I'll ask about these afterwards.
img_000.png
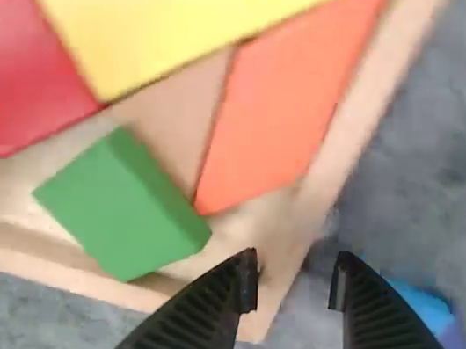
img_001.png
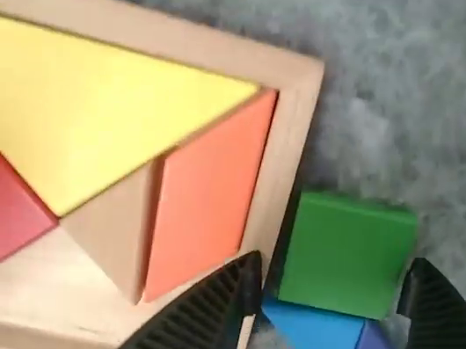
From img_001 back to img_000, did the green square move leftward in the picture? yes
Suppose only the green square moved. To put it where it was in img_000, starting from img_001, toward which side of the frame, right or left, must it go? left
